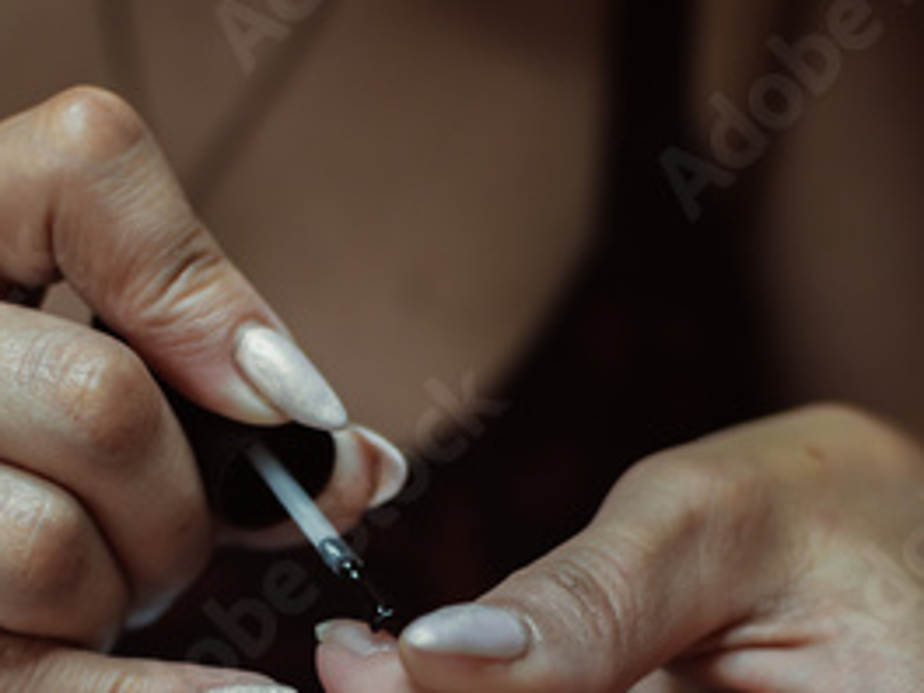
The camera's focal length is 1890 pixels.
Input: In this picture, how far from the camera is the nail polish brush at pixel (274, 488)? Report lengths in cm. A rough figure will do. Answer in JSON.
Output: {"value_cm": 24}
